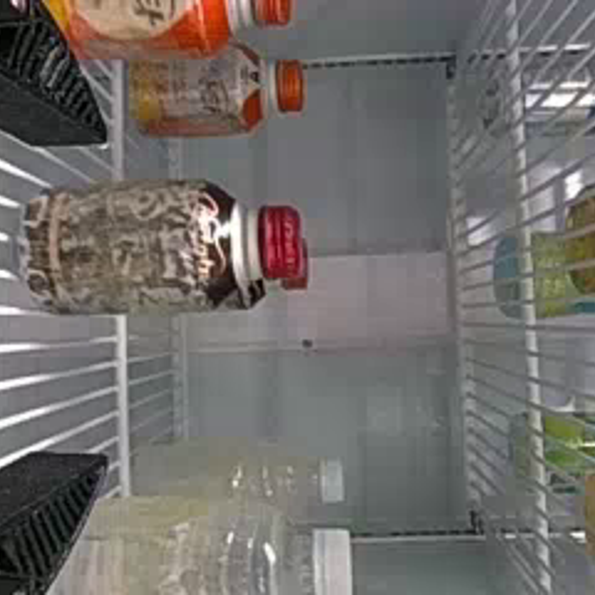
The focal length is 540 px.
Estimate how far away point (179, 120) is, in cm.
40.1
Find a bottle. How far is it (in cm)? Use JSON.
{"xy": [197, 97], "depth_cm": 38.8}
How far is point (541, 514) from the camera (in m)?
0.342
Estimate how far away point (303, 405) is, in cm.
55.0
